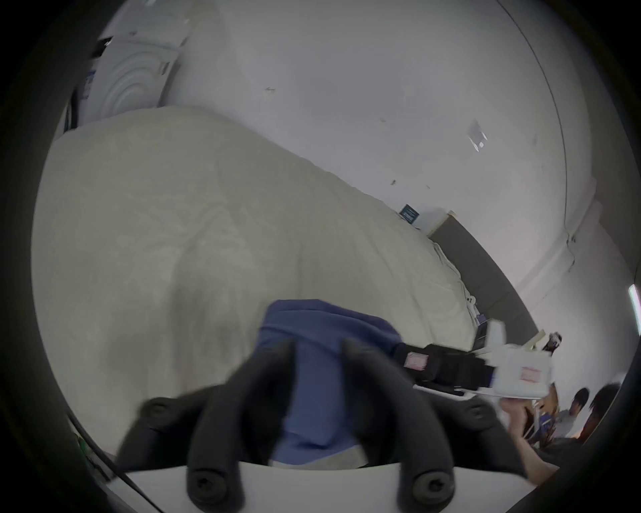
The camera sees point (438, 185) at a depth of 1244 millimeters.
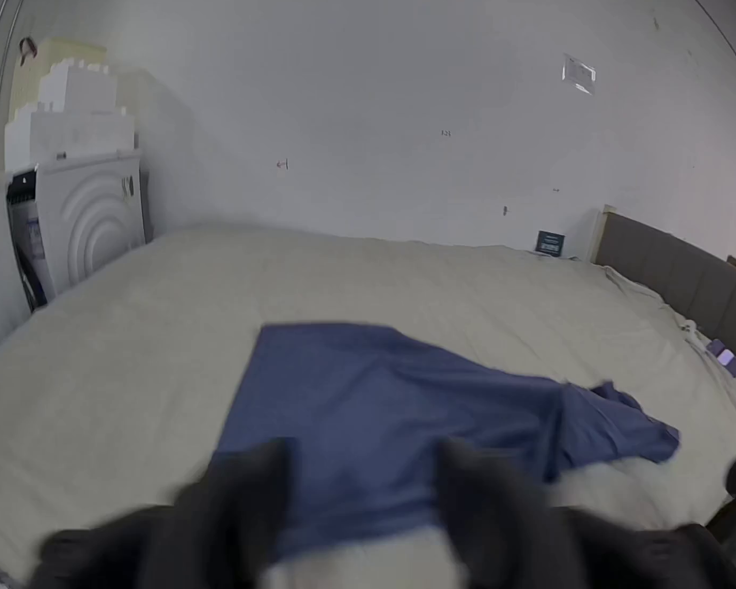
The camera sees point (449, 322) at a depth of 601 millimeters.
